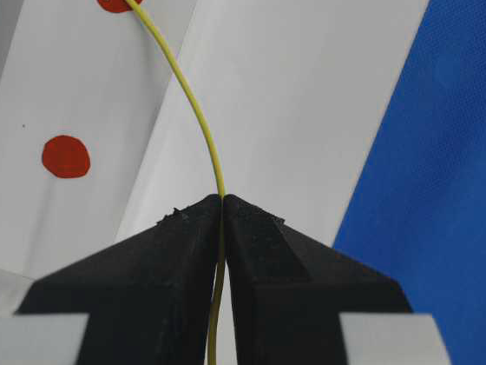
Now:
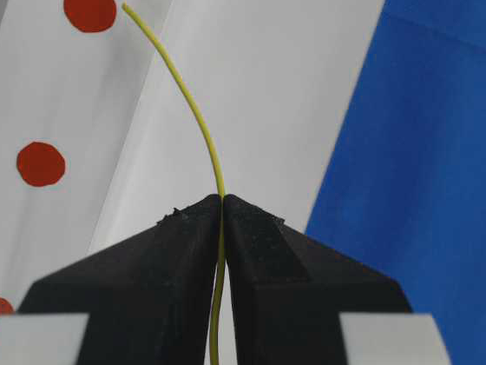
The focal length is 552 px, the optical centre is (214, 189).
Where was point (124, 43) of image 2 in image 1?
out of view
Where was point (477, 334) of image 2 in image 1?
out of view
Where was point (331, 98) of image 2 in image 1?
out of view
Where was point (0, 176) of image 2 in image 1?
[75, 0]
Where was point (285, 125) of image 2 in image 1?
out of view
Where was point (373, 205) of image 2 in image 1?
[466, 62]
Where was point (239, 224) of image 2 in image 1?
on the gripper
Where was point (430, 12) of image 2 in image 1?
out of view
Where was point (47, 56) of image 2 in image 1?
out of view
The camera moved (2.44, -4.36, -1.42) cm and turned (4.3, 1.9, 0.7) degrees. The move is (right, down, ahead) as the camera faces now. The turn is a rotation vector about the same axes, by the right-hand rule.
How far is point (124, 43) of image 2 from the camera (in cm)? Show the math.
In image 1: out of view, so can't triangulate
Estimated depth: about 19.8 cm
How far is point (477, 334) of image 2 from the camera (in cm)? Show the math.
In image 1: out of view, so can't triangulate
Estimated depth: about 26.2 cm
